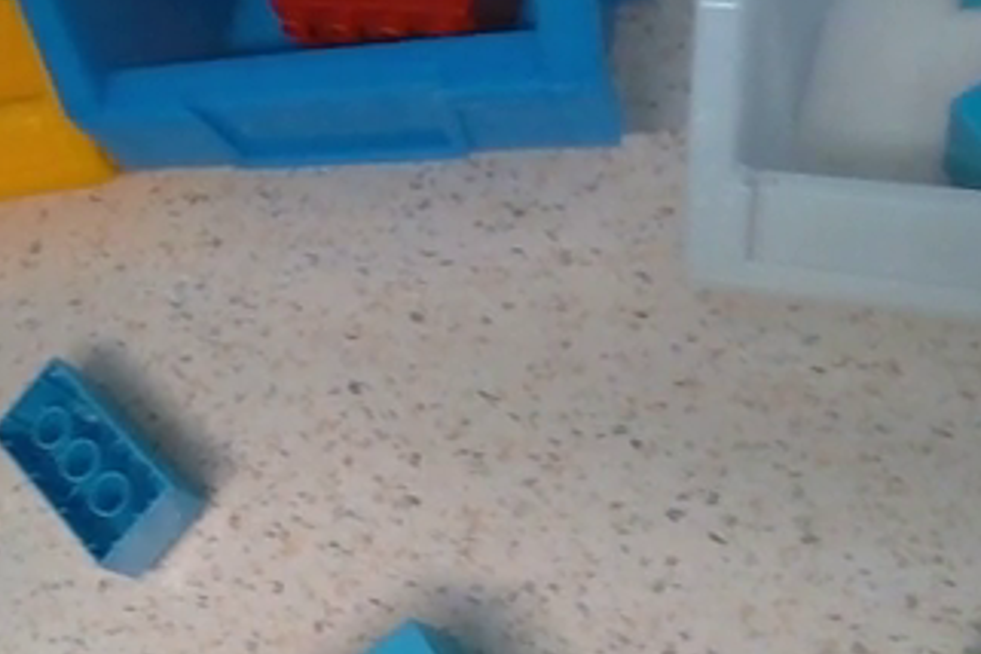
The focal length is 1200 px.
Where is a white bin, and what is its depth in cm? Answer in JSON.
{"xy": [838, 47], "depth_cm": 30.8}
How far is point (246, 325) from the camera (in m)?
0.364
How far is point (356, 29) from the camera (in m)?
0.337
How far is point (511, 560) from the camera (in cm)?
31.2
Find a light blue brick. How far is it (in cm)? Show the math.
Pixel: (77, 450)
Edge pixels: (56, 508), (132, 432)
Apparent size = sqrt((132 - 56)^2 + (508 - 432)^2) = 107 px
Physical size ≈ 3.1 cm
Distance = focal length * physical size / apparent size = 1200 * 3.1 / 107 = 34.8 cm
